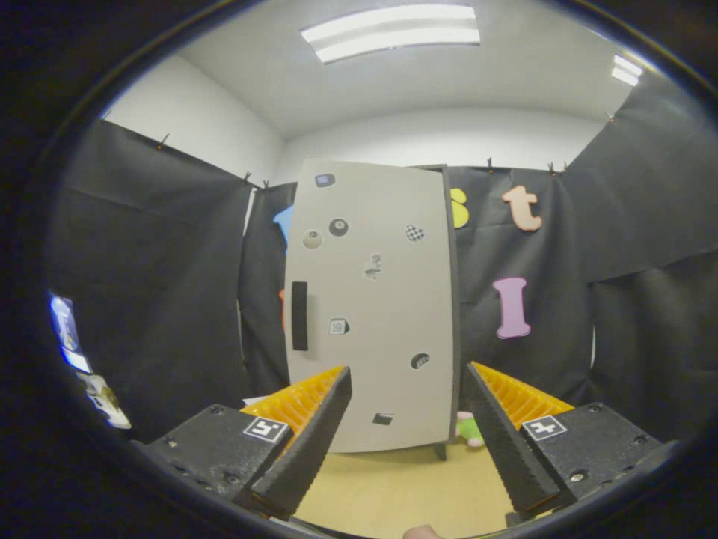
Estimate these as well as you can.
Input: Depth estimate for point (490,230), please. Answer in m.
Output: 1.099 metres
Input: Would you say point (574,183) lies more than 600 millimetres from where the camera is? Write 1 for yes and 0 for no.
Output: 1
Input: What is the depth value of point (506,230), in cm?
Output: 106.7 centimetres
